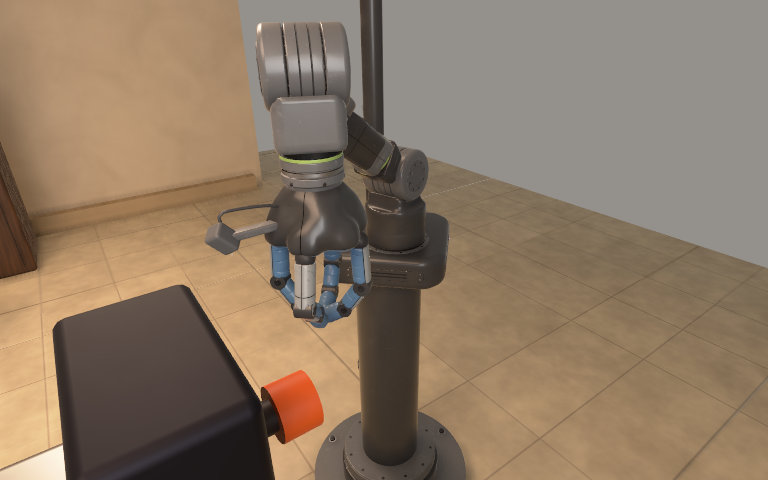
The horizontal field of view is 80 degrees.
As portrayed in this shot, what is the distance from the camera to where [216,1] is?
338.3 centimetres

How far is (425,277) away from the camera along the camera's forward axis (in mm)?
1032

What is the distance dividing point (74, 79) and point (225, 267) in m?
1.694

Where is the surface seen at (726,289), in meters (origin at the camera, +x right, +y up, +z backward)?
(1.833, -0.265, -2.450)

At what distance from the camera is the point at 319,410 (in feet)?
1.535

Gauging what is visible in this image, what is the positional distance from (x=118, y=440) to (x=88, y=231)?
3.538 m

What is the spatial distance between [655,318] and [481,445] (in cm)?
122.2

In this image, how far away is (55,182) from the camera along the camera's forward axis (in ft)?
10.477

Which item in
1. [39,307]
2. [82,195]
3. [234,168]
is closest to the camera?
[39,307]

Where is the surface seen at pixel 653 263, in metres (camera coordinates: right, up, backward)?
(1.600, -0.140, -2.718)

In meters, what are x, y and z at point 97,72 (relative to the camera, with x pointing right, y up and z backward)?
(-1.950, 1.140, -3.115)

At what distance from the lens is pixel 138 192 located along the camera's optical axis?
352.6 centimetres

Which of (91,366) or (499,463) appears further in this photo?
(499,463)

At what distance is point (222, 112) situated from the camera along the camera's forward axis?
3.682 metres

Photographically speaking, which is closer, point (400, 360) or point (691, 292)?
point (400, 360)

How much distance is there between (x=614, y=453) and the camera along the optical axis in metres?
1.541

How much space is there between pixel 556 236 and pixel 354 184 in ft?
5.957

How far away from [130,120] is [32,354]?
190.4 centimetres

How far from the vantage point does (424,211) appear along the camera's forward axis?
1.061 metres

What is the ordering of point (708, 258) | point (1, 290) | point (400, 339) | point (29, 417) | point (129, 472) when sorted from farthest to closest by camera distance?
point (708, 258)
point (1, 290)
point (29, 417)
point (400, 339)
point (129, 472)

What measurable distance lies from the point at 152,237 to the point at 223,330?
4.398 feet

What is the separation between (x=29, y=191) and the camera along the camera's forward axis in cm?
312.5
